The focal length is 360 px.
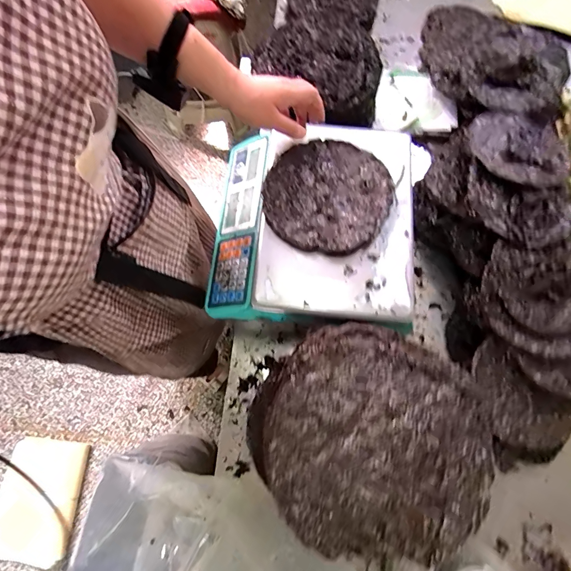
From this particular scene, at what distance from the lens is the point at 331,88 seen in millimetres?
648

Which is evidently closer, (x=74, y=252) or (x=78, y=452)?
(x=74, y=252)

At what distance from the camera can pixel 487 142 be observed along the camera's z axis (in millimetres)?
652

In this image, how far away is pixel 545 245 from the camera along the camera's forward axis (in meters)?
0.603

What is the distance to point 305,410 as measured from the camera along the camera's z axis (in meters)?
0.330

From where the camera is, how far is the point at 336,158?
57.3 centimetres

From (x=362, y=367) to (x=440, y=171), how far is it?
526 millimetres

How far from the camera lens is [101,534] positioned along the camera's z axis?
613mm

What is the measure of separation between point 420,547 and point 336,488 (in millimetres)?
81

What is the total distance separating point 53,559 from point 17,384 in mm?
563

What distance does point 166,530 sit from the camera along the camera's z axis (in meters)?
0.590

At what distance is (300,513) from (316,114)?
51.8 cm

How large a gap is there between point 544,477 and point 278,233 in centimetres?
61.1

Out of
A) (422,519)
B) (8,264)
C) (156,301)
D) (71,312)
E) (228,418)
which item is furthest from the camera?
(228,418)

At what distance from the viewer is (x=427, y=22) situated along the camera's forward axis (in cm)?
90.9

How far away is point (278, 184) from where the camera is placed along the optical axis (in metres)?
0.557

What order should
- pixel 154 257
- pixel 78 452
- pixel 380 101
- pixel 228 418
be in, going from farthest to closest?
pixel 78 452 > pixel 380 101 > pixel 228 418 > pixel 154 257

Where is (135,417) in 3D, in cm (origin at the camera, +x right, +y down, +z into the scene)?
(-51.4, 45.1, 123.1)

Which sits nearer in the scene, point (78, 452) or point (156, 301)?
point (156, 301)

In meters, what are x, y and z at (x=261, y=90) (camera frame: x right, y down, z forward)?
(-0.031, -0.258, 0.479)

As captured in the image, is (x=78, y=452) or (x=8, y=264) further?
(x=78, y=452)

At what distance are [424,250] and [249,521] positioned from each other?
0.565 m

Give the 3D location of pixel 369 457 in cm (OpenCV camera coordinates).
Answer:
(7.5, 15.3, 31.9)
